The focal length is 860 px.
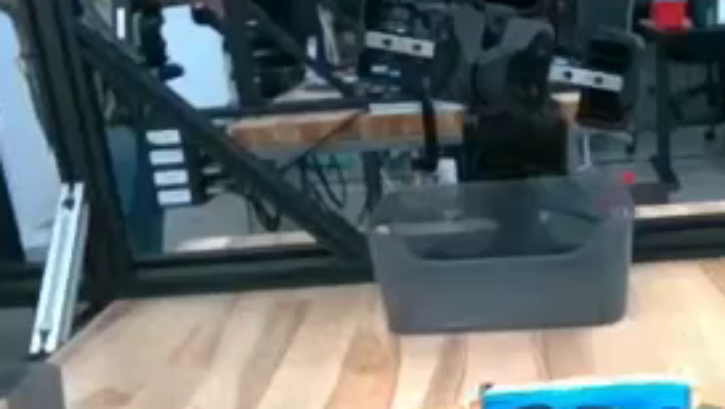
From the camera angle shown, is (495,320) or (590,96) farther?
(495,320)

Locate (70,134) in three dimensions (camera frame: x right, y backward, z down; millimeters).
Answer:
(-234, -763, -55)

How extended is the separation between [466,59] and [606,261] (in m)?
0.170

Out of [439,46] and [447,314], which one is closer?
[439,46]

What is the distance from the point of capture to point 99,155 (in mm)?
770

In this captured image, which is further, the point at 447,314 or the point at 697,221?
the point at 697,221

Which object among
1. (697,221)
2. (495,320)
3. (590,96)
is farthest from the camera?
(697,221)

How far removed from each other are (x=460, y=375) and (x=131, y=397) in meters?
0.219

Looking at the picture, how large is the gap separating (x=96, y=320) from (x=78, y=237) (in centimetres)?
7.0

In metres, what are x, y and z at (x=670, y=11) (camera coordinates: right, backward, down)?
(1.457, -4.023, -0.913)

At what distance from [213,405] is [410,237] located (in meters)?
0.182

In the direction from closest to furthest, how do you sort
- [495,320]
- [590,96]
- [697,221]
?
1. [590,96]
2. [495,320]
3. [697,221]

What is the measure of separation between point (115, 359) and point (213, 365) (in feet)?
0.276

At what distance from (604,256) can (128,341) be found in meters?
0.370

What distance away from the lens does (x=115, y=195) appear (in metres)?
0.783

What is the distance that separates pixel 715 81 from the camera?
4.533 metres

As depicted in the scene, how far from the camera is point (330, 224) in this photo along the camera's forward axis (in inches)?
29.71

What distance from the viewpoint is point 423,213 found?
2.260 feet

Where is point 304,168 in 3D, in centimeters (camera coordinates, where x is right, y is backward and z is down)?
(-11.1, -183.8, -7.0)

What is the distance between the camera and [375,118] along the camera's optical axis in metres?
1.742

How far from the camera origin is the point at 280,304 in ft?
2.408

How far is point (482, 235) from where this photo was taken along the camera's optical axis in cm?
64.4

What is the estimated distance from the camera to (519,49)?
54.6cm
